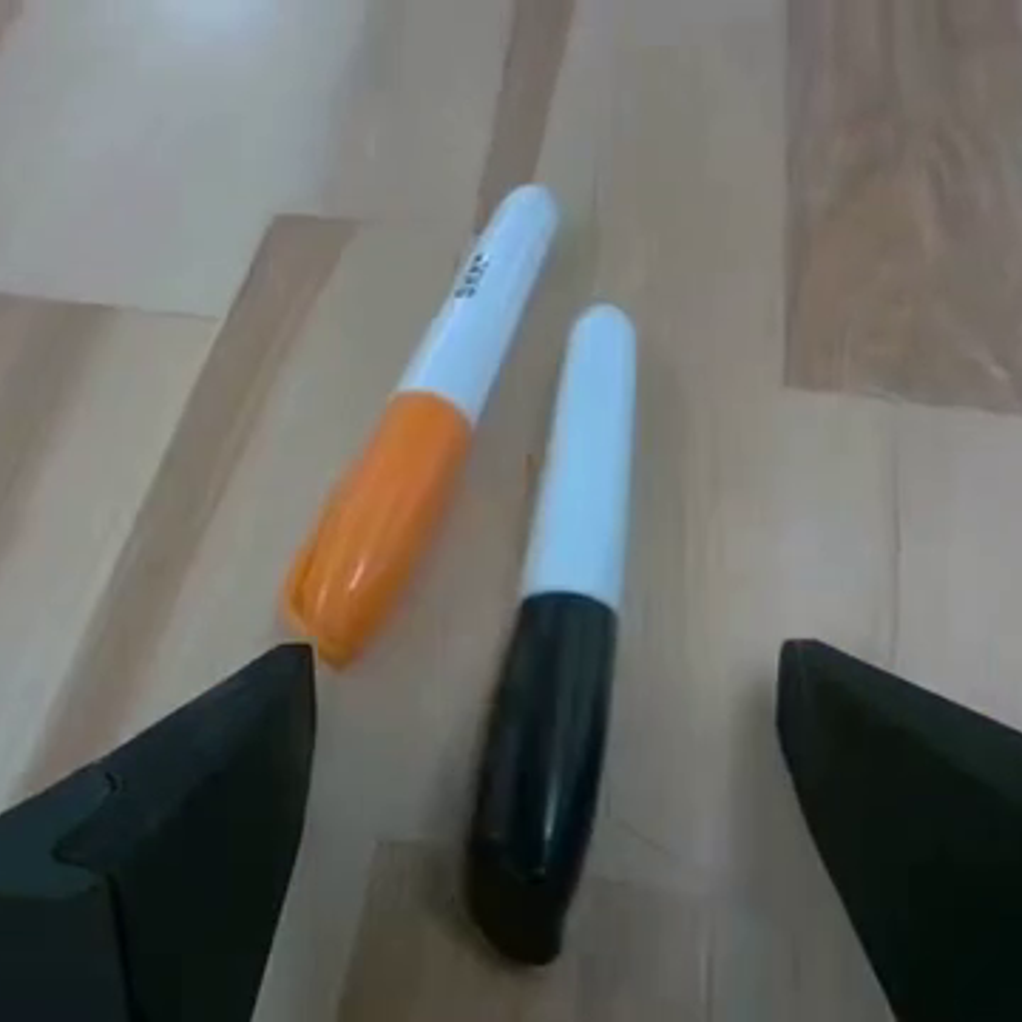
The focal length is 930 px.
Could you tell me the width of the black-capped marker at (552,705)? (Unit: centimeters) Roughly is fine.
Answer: 1
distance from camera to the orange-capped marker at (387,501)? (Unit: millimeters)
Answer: 117
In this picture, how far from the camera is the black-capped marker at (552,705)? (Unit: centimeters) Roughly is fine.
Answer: 10
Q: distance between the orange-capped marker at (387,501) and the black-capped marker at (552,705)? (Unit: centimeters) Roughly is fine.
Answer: 3
